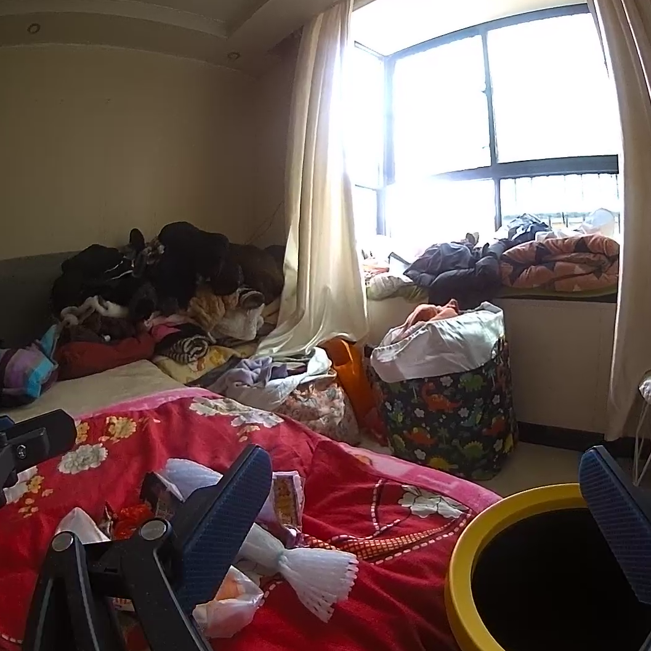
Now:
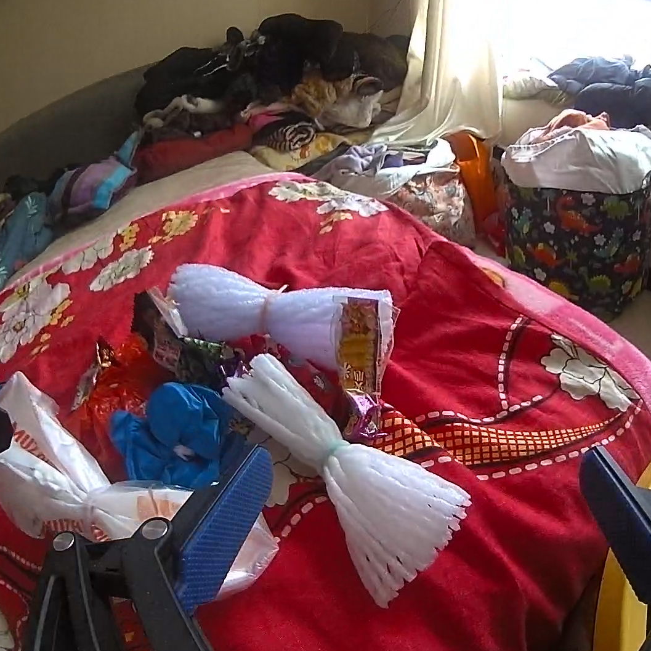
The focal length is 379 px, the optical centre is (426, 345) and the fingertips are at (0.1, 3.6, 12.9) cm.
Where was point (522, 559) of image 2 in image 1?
[404, 601]
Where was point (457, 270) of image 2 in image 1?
[337, 458]
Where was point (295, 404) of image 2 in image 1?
[256, 531]
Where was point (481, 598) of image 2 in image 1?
[384, 622]
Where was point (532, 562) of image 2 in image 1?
[411, 603]
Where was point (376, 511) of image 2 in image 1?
[311, 572]
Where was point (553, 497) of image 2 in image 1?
[415, 567]
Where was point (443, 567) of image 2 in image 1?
[355, 606]
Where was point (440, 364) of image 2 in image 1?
[335, 514]
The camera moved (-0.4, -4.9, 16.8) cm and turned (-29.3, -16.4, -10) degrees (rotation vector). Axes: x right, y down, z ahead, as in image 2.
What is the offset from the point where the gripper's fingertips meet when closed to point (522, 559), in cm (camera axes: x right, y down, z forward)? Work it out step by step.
In image 1: (404, 601)
Lens distortion: too large to triangulate
Estimated depth ≈ 16.4 cm
Right of the camera ≈ 4.8 cm
Down from the camera ≈ 10.8 cm
From the fingertips = (right, down, depth) - fingertips = (4.8, 10.8, 16.4) - (0.1, 3.6, 12.9) = (4.7, 7.2, 3.5) cm
Would the fingertips close on that exact spot? no
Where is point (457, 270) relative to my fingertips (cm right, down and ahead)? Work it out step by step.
In image 1: (337, 458)
Lens distortion: too large to triangulate
Estimated depth ≈ 31.0 cm
Right of the camera = (x - centre x) * depth / focal length = (457 - 426) * 31.0 / 379 = 2.5 cm
Down from the camera = (y - centre y) * depth / focal length = (270 - 345) * 31.0 / 379 = -6.1 cm
From the fingertips = (right, down, depth) - fingertips = (2.5, -6.1, 31.0) - (0.1, 3.6, 12.9) = (2.4, -9.7, 18.1) cm
Would the fingertips close on that exact spot? no
